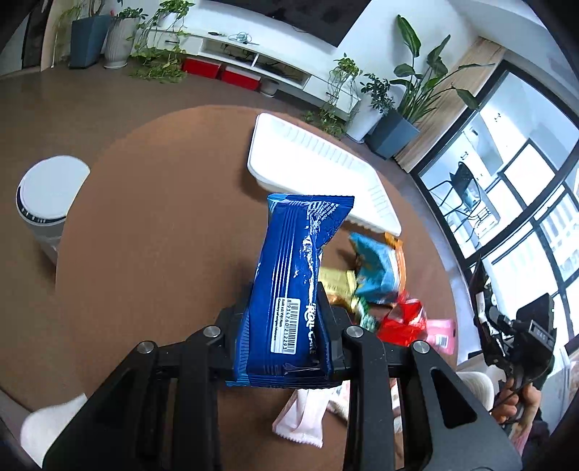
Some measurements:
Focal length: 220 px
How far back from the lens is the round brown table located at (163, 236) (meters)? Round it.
around 0.2 m
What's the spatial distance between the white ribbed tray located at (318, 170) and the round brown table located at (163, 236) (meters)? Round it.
around 0.3 m
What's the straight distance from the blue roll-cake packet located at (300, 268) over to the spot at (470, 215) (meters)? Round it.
around 3.4 m
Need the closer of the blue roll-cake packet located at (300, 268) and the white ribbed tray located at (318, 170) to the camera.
the blue roll-cake packet
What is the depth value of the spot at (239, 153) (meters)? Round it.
around 0.3 m
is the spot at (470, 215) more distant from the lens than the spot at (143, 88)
yes
